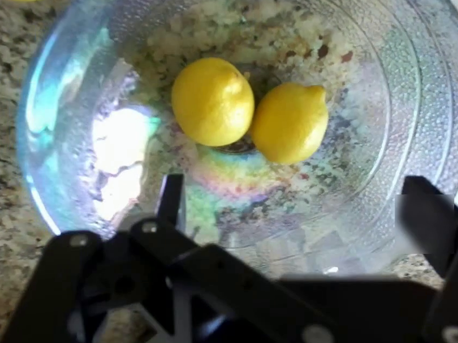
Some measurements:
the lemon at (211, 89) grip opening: 59 mm
